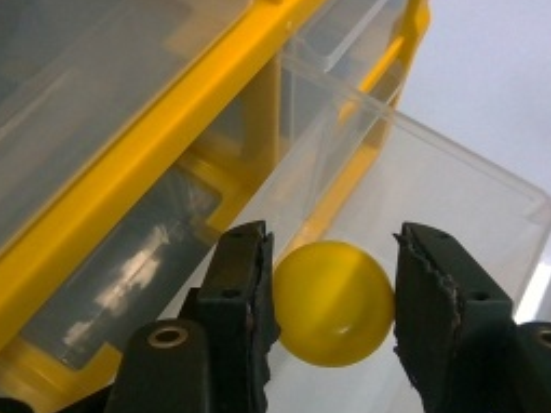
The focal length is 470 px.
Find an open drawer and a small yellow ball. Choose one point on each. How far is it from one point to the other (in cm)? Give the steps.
Open drawer: pixel (480, 223), depth ≈ 14.2 cm
Small yellow ball: pixel (333, 303), depth ≈ 8.9 cm
Offset across the image ≈ 5.2 cm
Depth offset = 14.2 - 8.9 = 5.3 cm
Total distance = √(offset across the image² + depth offset²) = √(5.2² + 5.3²) = 7.4 cm
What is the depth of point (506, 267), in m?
0.130
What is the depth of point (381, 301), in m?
0.092
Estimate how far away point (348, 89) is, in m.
0.131
